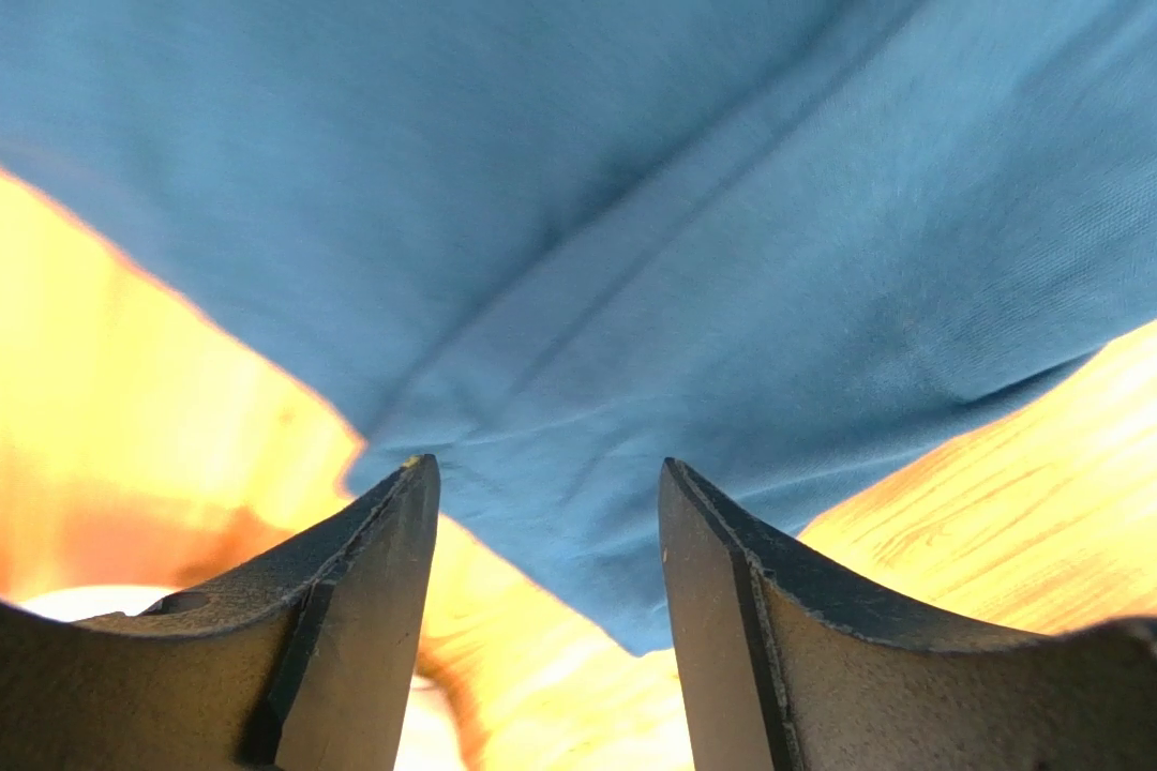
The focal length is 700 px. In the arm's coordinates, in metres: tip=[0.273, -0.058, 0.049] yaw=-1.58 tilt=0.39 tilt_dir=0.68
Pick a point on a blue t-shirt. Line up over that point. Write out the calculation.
Blue t-shirt: at (615, 273)
Going straight down, the gripper lands at: (592, 376)
Offset right in the image: about 0.005 m
Offset up in the image: about 0.030 m
Image right, in the arm's axes = (cos(yaw), sin(yaw)) = (cos(-1.58), sin(-1.58)) = (-0.009, -1.000)
Image up, in the arm's axes = (-sin(yaw), cos(yaw)) = (1.000, -0.009)
Move = offset right * image right + offset up * image up = 0.005 * (-0.009, -1.000) + 0.030 * (1.000, -0.009) = (0.030, -0.005) m
Target = tip + move = (0.273, -0.058) + (0.030, -0.005) = (0.303, -0.063) m
Distance to move = sqrt(0.030^2 + (-0.005)^2) = 0.030 m
Lined up before moving (within 0.02 m)? 0.030 >= 0.02, so no
